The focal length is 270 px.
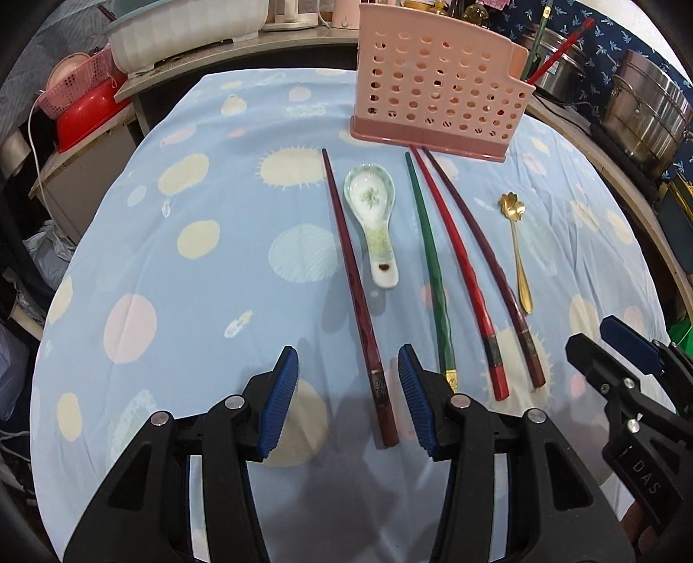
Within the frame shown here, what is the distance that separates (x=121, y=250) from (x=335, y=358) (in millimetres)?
188

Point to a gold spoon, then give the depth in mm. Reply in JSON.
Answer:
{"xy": [515, 242], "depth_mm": 192}

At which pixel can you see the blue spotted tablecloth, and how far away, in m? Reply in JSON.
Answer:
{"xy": [195, 269], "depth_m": 0.157}

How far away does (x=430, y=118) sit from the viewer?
22.4 centimetres

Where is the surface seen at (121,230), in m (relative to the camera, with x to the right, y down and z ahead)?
(-0.195, -0.044, 0.166)

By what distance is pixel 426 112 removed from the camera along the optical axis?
216mm

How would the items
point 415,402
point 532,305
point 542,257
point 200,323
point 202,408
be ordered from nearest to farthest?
point 415,402 < point 202,408 < point 200,323 < point 532,305 < point 542,257

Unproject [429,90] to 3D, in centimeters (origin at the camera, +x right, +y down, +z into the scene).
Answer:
(7.7, -17.9, 19.4)

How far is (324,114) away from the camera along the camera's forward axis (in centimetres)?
27.3

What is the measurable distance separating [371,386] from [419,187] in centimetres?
16.1

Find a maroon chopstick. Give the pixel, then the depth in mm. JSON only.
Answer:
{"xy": [492, 261], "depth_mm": 176}

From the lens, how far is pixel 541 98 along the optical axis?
0.51 metres

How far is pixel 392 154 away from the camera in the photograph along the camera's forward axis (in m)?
0.24

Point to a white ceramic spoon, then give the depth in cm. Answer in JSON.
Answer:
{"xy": [374, 216], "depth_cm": 18.2}

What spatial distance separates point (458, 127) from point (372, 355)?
239 mm

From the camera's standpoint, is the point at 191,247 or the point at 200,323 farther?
the point at 191,247

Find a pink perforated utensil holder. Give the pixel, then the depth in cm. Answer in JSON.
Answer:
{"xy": [438, 82], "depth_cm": 18.7}

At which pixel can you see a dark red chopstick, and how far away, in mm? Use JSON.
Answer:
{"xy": [355, 285], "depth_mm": 160}

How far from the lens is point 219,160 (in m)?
0.21

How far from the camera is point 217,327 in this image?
5.49 inches

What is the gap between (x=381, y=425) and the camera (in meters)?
0.12

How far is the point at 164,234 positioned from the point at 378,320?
169 mm

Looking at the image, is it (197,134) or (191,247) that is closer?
(191,247)
